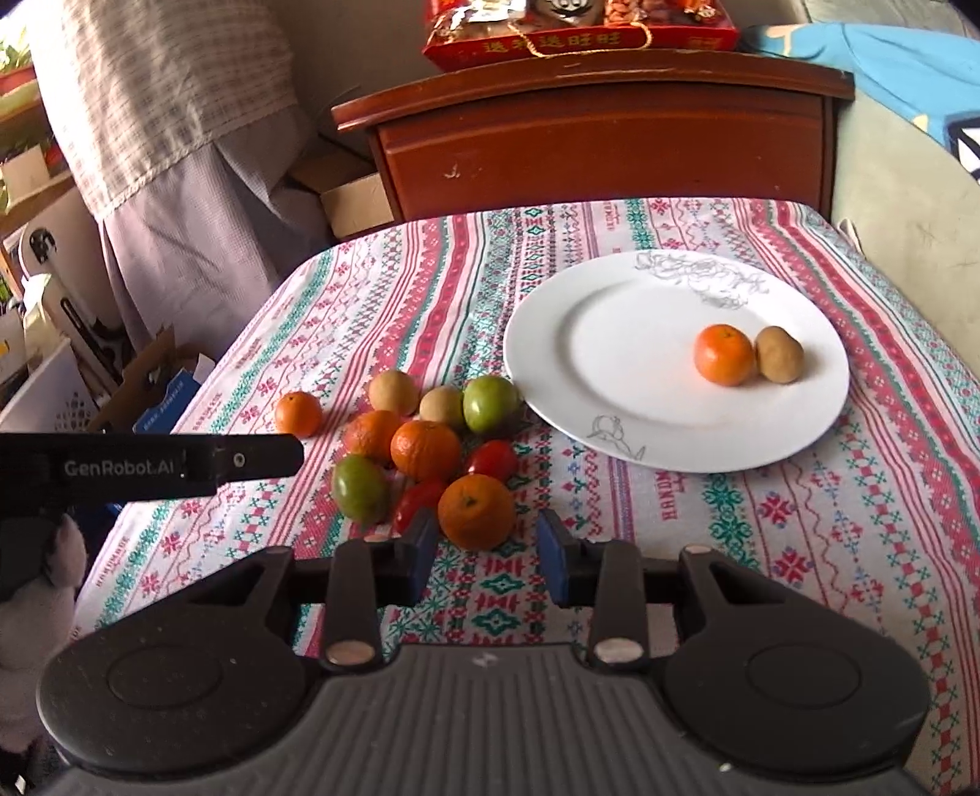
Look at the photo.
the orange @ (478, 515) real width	3 cm
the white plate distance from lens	27 cm
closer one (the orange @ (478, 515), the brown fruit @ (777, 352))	the orange
